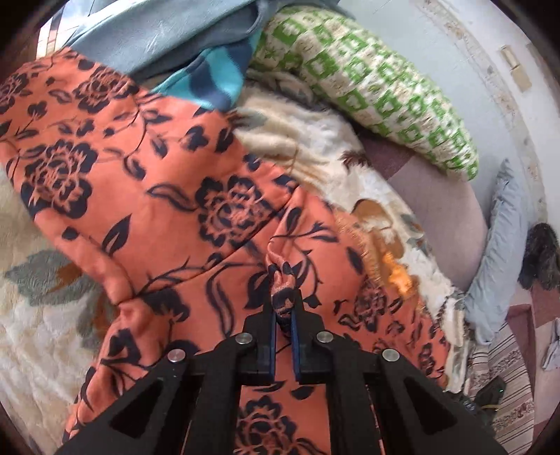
more remote of the cream leaf-print blanket located at (315, 147) and the spot at pixel (137, 170) = cream leaf-print blanket located at (315, 147)
the green-and-white patterned pillow located at (368, 81) depth estimate (meters) = 0.242
estimated depth of the spot at pixel (131, 219) (meters) = 0.108
distance from camera to the spot at pixel (334, 328) (meters) = 0.158
distant one of the spot at pixel (459, 247), the spot at pixel (156, 310) = spot at pixel (459, 247)
point-to-point distance the cream leaf-print blanket located at (315, 147)–the green-and-white patterned pillow located at (368, 81) (meters) = 0.147
est. distance the spot at pixel (94, 232) to the spot at pixel (131, 219) (meters) = 0.026
